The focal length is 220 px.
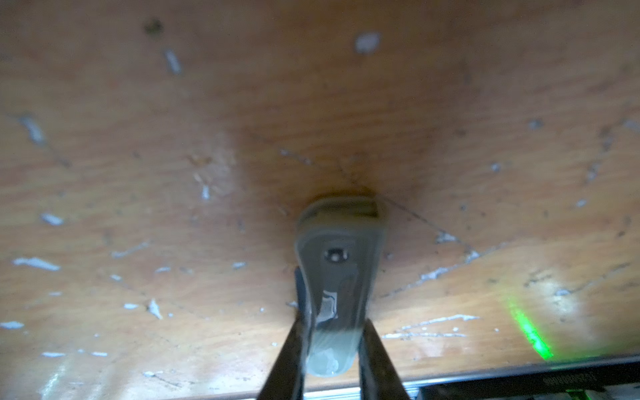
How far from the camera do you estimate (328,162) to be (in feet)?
0.151

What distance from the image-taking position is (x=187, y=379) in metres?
0.134

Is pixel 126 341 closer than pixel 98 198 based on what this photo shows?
No

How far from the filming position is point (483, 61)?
37 millimetres

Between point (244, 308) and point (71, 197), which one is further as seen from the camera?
point (244, 308)

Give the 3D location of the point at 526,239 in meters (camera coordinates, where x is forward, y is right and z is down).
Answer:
(0.064, 0.058, 0.010)

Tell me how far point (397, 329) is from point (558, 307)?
0.227 ft

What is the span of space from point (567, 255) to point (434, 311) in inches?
1.84

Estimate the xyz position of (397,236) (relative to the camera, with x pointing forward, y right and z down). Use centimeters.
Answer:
(6.1, 2.0, 0.9)

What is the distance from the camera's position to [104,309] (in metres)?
0.077

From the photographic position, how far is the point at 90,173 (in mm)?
45

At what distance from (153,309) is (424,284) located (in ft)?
0.315

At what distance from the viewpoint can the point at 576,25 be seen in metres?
0.035

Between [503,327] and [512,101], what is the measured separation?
11.3cm

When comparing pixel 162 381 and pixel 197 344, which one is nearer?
pixel 197 344

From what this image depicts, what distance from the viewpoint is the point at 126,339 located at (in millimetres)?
94

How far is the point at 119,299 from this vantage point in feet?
0.242
